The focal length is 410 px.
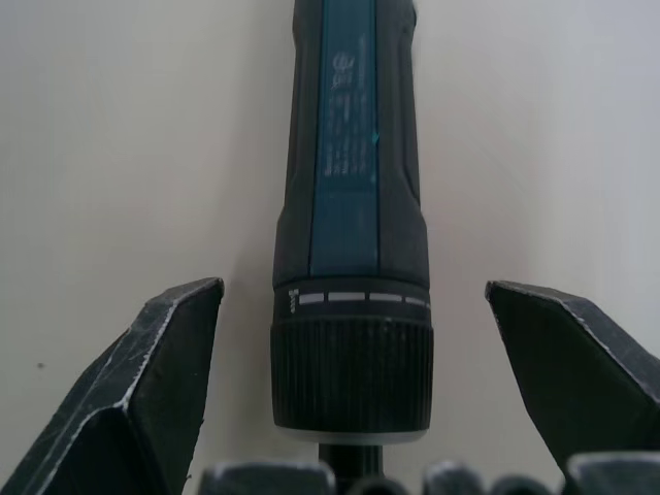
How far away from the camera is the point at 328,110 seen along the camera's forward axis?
0.092 metres

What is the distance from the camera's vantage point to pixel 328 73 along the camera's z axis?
0.311 ft

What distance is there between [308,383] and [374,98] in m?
0.064

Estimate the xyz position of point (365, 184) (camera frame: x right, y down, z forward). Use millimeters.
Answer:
(5, -14, 86)

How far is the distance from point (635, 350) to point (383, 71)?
0.246 feet

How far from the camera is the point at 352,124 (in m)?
0.090

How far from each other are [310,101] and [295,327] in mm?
52

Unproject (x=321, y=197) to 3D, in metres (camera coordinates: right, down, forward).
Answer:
(-0.004, -0.011, 0.087)

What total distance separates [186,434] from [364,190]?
0.196 feet

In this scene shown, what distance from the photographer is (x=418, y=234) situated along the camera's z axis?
0.088 metres

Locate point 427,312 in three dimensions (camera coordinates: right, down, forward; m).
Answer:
(0.019, 0.014, 0.087)

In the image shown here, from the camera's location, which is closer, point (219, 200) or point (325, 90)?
point (325, 90)

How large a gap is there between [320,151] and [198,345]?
50mm

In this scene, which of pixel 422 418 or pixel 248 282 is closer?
pixel 422 418

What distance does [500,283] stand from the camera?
97 mm

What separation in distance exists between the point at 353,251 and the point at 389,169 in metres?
0.020

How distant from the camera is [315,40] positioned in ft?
0.329

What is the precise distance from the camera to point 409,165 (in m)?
0.093

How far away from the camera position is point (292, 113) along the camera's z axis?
0.328 ft

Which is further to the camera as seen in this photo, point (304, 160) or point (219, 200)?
point (219, 200)

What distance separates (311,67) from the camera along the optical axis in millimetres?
98
